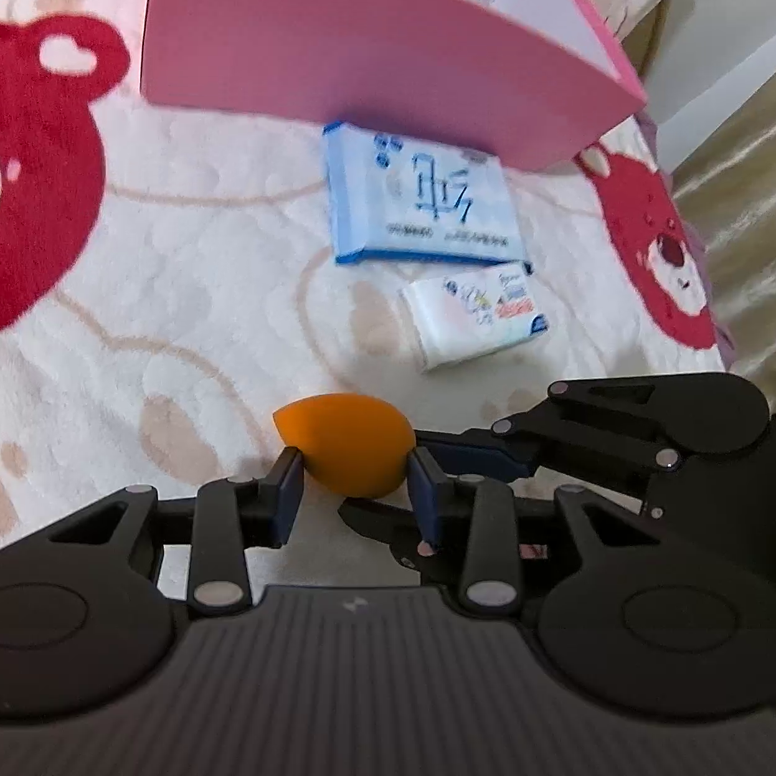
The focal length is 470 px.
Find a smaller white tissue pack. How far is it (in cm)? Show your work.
Pixel: (479, 317)
Edge pixels: (461, 272), (489, 354)
Span in pixels = √((489 - 461)² + (354 - 272)²) = 87 px
Real span ≈ 4.3 cm
Distance = focal length · real span / span in pixels = 470 · 4.3 / 87 = 23.2 cm
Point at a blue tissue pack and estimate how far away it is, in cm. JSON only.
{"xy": [423, 203], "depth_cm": 23.9}
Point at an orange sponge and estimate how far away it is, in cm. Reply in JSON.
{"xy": [347, 449], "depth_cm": 14.0}
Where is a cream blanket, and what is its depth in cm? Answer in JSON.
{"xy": [98, 372], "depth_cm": 16.3}
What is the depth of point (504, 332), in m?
0.227
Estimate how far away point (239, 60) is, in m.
0.185
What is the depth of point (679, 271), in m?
0.376
